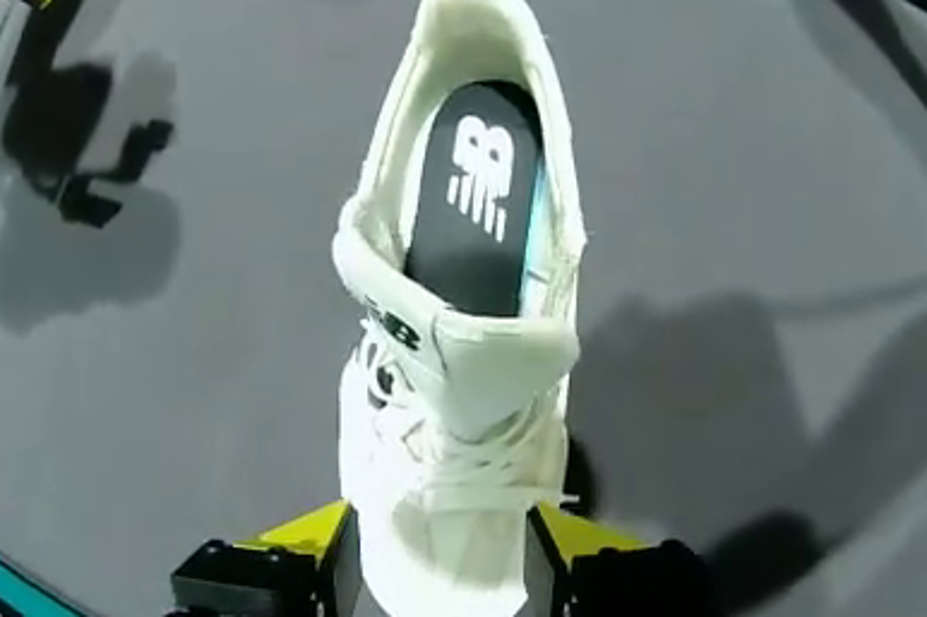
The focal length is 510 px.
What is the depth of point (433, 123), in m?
0.23
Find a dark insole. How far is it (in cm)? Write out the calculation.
Location: (486, 138)
Edges: (422, 188), (531, 204)
Apparent span = sqrt((531 - 422)**2 + (204 - 188)**2) = 110 px
Actual span ~ 5.1 cm
Depth = focal length * actual span / apparent span = 510 * 5.1 / 110 = 23.6 cm
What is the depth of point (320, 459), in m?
0.26
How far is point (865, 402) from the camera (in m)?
0.25
